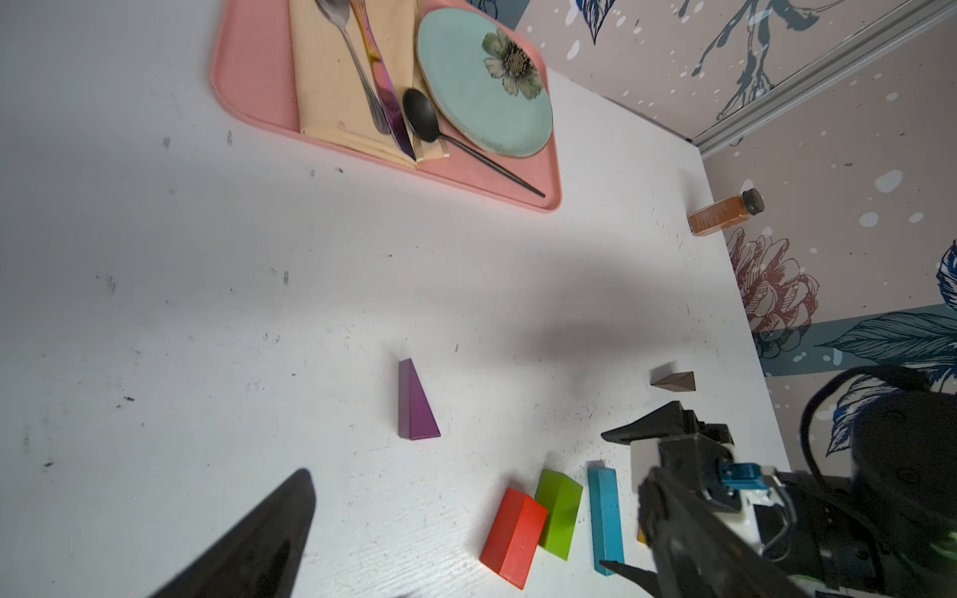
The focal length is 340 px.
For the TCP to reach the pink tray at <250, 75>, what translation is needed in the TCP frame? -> 19.4 centimetres left, 11.3 centimetres up, 27.5 centimetres forward
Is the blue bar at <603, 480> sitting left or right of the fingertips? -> Right
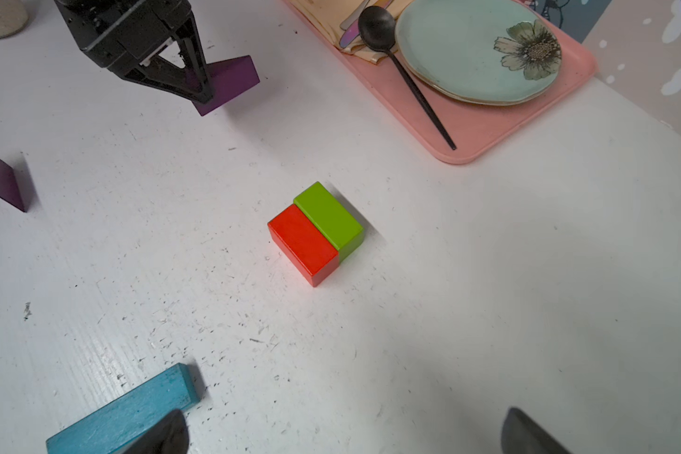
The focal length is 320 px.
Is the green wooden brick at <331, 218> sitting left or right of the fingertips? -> Left
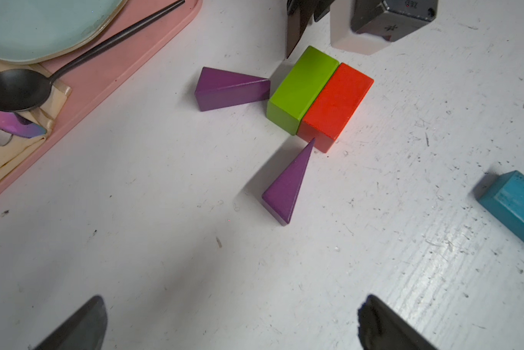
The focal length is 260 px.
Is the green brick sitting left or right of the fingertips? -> Right
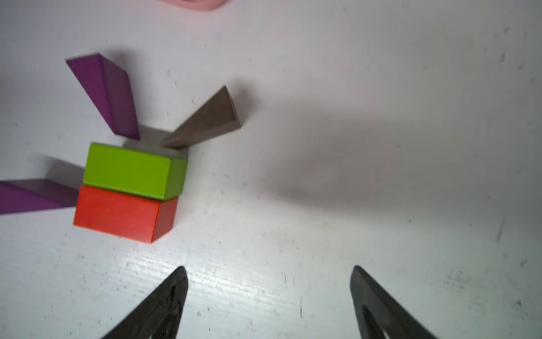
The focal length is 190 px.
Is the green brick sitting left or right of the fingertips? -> Left
